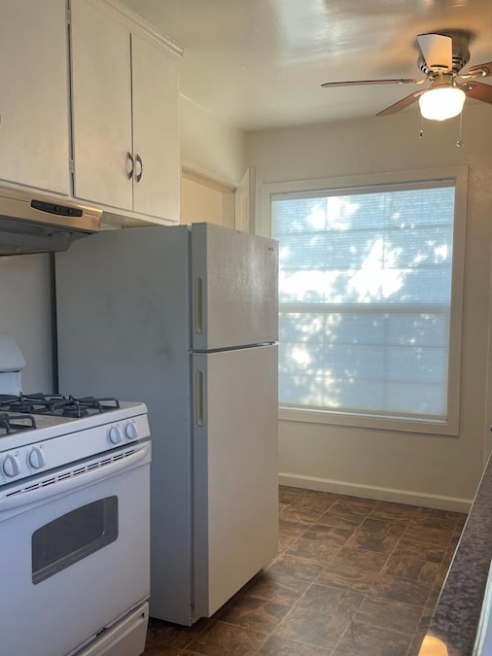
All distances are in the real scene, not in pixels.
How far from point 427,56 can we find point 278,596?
2347mm

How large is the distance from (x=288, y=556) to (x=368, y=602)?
0.58 metres

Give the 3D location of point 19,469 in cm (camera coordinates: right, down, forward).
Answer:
(-58, 36, 155)

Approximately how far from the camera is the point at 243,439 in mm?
2617

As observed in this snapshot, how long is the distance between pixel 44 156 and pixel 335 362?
103 inches

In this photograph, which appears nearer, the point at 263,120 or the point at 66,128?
the point at 66,128

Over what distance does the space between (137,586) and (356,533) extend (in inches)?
67.0

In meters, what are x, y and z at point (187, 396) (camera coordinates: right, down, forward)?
(-0.23, 0.26, 2.36)

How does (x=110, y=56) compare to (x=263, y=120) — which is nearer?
(x=110, y=56)

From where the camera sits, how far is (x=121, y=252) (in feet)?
8.08

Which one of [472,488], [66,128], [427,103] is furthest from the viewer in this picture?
[472,488]

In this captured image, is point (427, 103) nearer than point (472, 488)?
Yes

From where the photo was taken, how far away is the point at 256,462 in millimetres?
2729

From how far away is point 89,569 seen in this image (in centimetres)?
184

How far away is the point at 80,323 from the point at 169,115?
0.99 meters

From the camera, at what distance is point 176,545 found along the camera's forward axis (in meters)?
2.39

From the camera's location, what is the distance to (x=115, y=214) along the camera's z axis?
2411 millimetres

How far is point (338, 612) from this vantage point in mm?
2527

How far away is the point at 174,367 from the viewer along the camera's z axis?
7.80 feet

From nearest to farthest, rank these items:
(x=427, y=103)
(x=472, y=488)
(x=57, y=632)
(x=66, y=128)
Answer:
(x=57, y=632), (x=66, y=128), (x=427, y=103), (x=472, y=488)

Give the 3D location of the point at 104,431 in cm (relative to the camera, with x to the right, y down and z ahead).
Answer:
(-44, 32, 190)

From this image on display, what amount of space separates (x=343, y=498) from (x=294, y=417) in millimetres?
628

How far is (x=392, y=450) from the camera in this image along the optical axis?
4.00m
